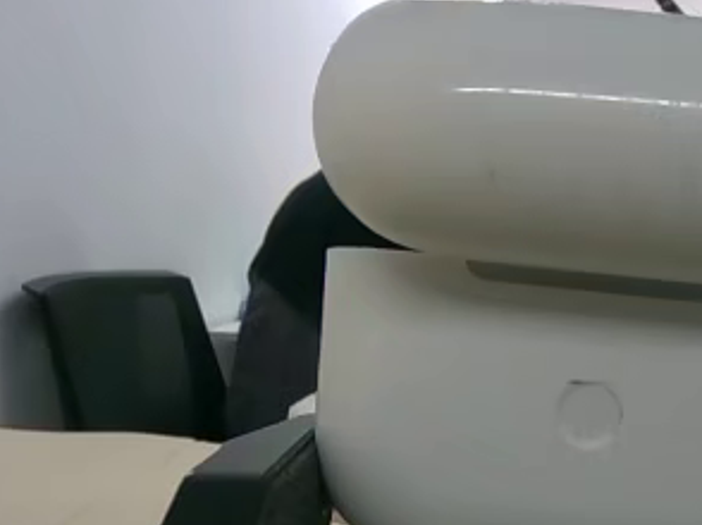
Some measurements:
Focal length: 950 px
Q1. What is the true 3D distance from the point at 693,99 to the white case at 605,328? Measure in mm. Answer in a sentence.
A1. distance from the point at 693,99 to the white case at 605,328 is roughly 22 mm

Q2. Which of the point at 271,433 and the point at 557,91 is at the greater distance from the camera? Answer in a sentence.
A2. Ranking the point at 271,433 and the point at 557,91 by depth, the farther comes out as the point at 271,433.

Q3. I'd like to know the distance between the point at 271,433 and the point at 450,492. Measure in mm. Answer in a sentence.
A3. The distance from the point at 271,433 to the point at 450,492 is 20 mm.

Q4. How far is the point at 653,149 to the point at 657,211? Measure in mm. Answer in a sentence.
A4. As the crow flies, the point at 653,149 to the point at 657,211 is 5 mm.

